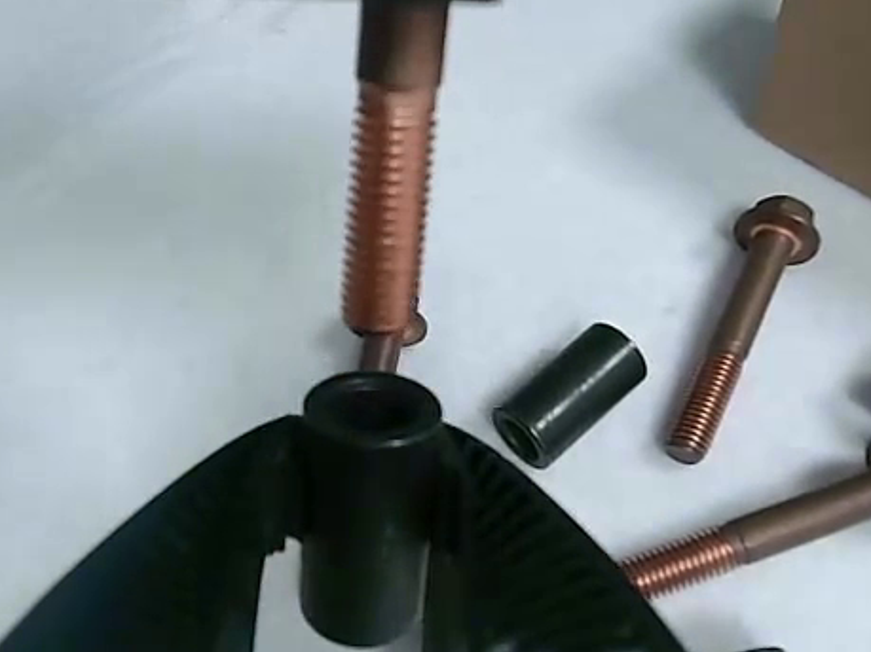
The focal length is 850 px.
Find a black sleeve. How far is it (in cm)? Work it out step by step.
Location: (370, 507)
Edges: (368, 647), (379, 373)
Span in pixels = √((379 - 368)² + (647 - 373)²) = 274 px
Real span ≈ 3.9 cm
Distance = focal length × real span / span in pixels = 850 × 3.9 / 274 = 12.1 cm
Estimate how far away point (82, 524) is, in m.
0.20
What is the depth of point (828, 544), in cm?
18.2
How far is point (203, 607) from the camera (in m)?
0.09
